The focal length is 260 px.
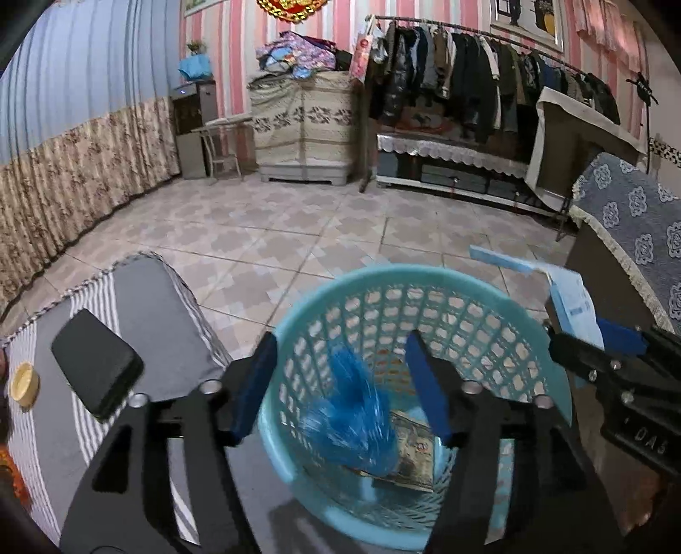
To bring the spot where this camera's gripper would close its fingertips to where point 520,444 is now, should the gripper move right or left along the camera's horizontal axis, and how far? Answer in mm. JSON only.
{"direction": "right", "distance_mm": 55}

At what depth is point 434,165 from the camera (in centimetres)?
171.4

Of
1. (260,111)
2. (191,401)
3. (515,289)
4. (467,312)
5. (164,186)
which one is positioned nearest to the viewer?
(191,401)

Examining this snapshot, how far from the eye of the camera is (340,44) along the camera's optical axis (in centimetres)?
157.4

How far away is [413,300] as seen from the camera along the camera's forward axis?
0.273 meters

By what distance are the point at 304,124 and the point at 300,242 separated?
3.256 ft

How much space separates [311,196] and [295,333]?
1.660m

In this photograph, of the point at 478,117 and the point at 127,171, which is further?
the point at 127,171

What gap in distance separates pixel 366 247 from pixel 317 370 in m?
1.027

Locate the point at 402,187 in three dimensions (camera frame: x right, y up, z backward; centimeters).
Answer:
(47.8, 64.8, -193.4)

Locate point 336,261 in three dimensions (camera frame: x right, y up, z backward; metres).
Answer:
(-0.017, 0.040, -1.148)

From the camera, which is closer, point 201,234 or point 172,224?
point 201,234

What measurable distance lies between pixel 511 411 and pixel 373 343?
248 mm

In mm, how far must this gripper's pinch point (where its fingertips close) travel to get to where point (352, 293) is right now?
120

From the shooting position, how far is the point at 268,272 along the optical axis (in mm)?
1082

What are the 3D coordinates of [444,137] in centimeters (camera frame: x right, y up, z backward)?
(82.9, 105.2, -177.7)

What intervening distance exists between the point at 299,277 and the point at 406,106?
1.660 meters

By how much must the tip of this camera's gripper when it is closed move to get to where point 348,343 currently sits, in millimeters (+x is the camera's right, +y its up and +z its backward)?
(9, -44, -150)

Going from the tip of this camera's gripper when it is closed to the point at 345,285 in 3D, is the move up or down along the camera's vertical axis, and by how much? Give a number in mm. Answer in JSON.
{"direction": "up", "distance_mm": 22}

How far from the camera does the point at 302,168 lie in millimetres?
1885

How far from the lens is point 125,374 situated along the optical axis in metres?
0.157

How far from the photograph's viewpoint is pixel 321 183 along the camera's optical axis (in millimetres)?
1977

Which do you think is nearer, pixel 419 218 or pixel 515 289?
pixel 515 289

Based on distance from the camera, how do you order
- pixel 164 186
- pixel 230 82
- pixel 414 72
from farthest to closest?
1. pixel 164 186
2. pixel 230 82
3. pixel 414 72

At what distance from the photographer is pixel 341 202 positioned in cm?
167.1

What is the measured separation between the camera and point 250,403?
74 mm

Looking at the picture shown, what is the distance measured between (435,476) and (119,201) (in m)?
2.884
